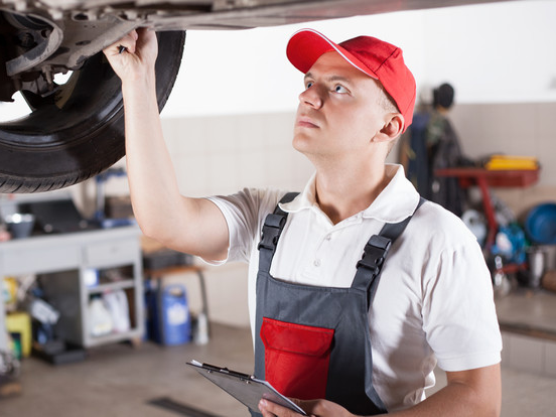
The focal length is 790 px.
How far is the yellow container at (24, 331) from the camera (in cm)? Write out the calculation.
Endpoints: (19, 311), (23, 357)
Actual size ≈ 31.3 cm
Apparent size = √((23 - 19)² + (357 - 311)²) = 46 px
Depth = focal length × actual size / apparent size = 790 × 31.3 / 46 = 537.5 cm
